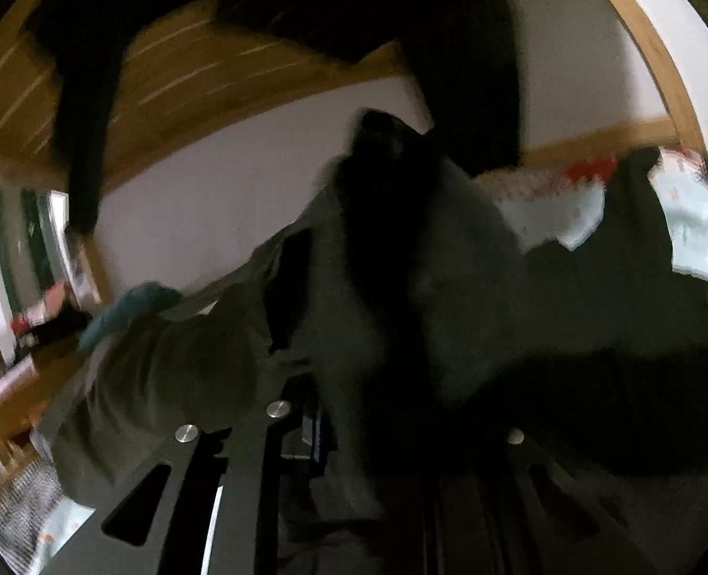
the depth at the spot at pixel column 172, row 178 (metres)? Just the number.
1.146
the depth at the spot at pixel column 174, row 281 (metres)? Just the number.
1.179
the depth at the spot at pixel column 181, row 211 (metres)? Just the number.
1.167
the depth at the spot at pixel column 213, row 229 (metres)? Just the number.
1.194
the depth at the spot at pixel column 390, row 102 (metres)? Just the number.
1.285
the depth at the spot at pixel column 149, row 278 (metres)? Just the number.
1.161
